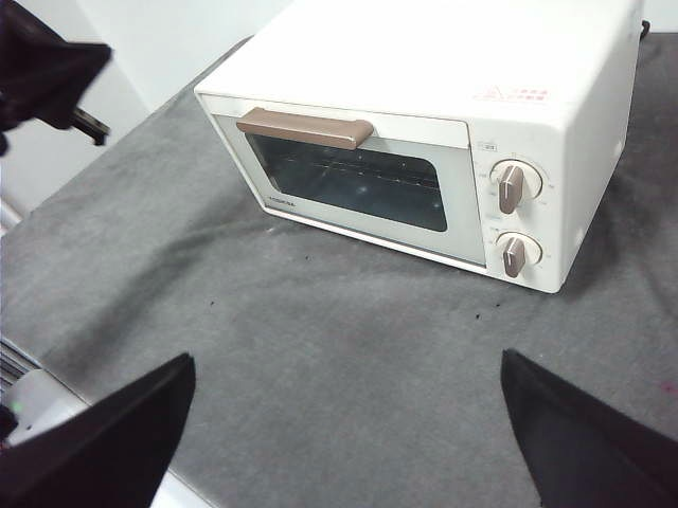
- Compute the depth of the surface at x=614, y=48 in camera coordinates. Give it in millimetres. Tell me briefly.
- About 339 mm.
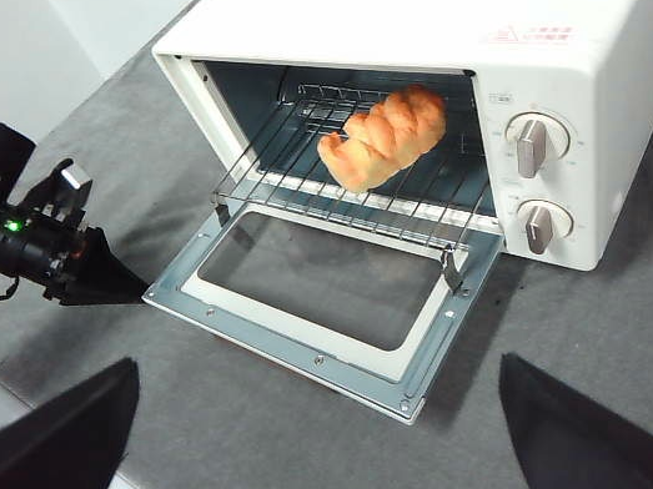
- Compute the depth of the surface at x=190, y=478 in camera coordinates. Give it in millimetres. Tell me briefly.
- About 440 mm.
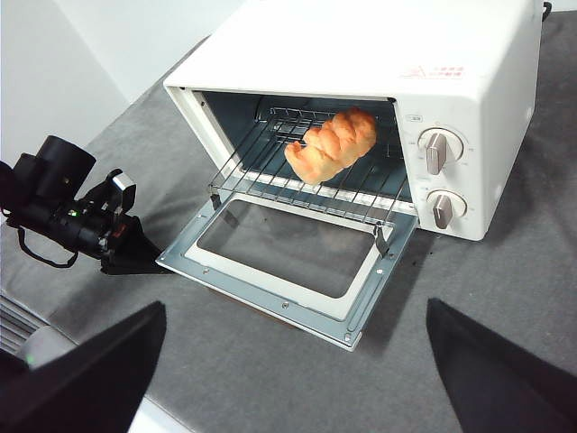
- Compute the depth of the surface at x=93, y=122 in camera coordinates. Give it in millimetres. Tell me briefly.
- About 1540 mm.
